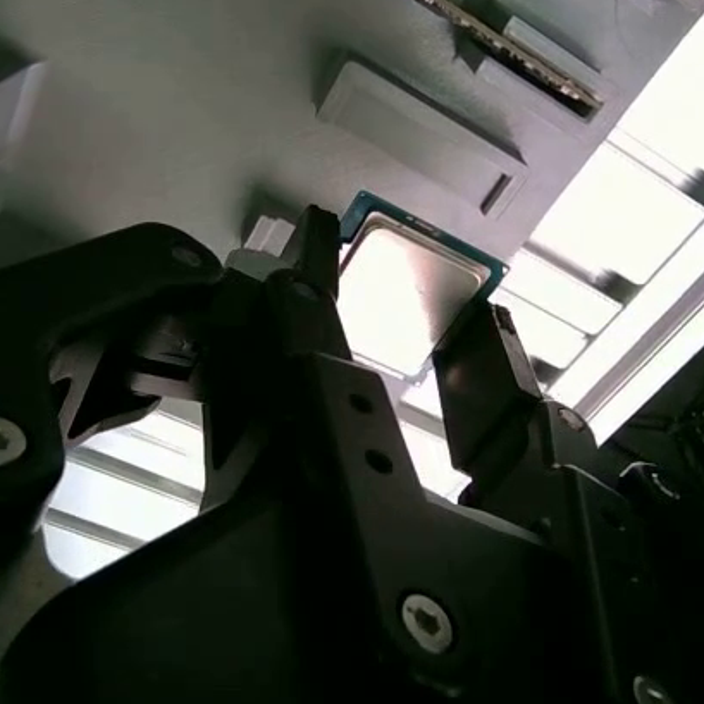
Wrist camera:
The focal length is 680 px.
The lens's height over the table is nineteen centimetres.
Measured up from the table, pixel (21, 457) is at fourteen centimetres.
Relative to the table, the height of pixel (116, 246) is ten centimetres.
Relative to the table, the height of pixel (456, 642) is fifteen centimetres.
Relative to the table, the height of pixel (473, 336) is seven centimetres.
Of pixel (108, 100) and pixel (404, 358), pixel (404, 358) is higher.
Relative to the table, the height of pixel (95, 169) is zero centimetres.
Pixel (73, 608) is fifteen centimetres above the table.
